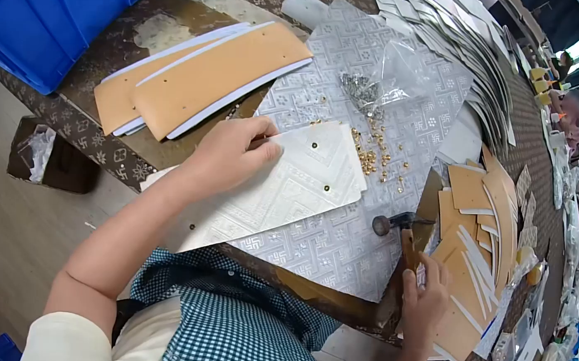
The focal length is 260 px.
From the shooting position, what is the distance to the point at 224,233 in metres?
0.315

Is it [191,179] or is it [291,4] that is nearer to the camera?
[191,179]

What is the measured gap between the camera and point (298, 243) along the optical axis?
1.150 feet

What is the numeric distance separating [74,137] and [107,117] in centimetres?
7.9

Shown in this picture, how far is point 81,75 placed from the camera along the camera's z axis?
0.305 m

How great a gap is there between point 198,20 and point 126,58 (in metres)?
0.148

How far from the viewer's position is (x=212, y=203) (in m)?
0.316

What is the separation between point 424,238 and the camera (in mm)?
420

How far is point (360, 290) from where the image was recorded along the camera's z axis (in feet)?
1.192

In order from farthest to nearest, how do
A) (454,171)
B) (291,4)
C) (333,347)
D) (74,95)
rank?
1. (333,347)
2. (454,171)
3. (291,4)
4. (74,95)

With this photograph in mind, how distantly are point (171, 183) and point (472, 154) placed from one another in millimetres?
629

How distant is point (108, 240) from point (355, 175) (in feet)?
1.036

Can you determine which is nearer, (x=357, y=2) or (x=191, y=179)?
(x=191, y=179)

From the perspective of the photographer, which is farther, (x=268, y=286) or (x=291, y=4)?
(x=268, y=286)

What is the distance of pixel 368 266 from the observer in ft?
1.231

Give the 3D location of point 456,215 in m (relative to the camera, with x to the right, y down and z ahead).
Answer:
(0.353, 0.065, 0.447)

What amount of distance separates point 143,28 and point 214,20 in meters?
0.133

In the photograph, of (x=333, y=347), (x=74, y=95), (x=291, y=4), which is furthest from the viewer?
(x=333, y=347)

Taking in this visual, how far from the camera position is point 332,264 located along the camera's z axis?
0.359m

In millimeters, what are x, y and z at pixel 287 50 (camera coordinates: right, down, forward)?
(3, -221, 393)

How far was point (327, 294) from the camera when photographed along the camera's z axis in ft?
1.167

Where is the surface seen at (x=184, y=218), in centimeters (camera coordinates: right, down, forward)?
(-13.6, 4.9, 30.8)

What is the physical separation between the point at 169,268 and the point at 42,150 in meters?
0.870
